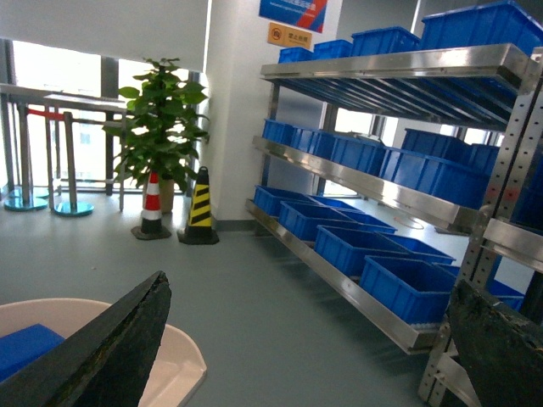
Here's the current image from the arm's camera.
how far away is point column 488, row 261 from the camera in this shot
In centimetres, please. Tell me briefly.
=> From the lens, point column 488, row 261 is about 130.1 centimetres away.
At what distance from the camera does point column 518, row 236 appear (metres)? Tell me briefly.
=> From the viewpoint of this photo, point column 518, row 236 is 1.129 metres away.
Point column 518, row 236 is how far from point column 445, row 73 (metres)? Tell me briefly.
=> The straight-line distance between point column 445, row 73 and point column 518, row 236 is 0.682 metres.
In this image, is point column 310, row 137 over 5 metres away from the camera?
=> Nope.
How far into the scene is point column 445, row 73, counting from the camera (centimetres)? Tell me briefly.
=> Point column 445, row 73 is at a depth of 134.4 centimetres.
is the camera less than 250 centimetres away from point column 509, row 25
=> Yep.
